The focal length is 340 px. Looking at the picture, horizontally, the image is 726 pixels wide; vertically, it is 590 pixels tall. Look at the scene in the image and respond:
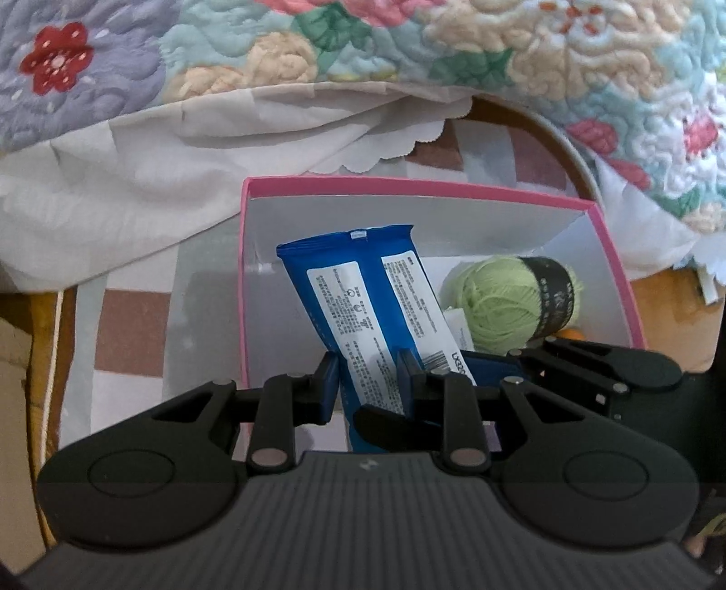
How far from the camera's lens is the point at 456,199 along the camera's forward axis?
0.22 meters

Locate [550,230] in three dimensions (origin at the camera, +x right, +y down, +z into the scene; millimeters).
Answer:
(170, -46, 277)

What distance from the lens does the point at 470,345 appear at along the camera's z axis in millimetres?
223

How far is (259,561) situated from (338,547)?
0.040 ft

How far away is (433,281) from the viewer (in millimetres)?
296

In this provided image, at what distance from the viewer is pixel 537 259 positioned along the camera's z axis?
0.26m

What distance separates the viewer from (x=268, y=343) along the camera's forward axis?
24.3 cm

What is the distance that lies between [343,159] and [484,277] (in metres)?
0.16

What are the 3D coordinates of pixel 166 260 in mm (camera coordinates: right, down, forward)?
(-165, -16, 246)

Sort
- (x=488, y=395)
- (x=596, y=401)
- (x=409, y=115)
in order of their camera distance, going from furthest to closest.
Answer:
(x=409, y=115) → (x=596, y=401) → (x=488, y=395)

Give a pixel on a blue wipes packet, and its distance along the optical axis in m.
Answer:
(363, 290), 0.160 m

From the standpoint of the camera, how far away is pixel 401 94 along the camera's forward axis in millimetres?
232

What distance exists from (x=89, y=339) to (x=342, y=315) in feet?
0.72

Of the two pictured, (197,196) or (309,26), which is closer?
(309,26)

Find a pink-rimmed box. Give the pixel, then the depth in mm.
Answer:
(409, 186), 200 mm

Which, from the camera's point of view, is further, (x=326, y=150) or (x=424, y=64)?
(x=326, y=150)

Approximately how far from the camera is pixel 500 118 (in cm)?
26.2

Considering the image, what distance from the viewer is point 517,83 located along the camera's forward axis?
192 mm

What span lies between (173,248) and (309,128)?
15.0 centimetres
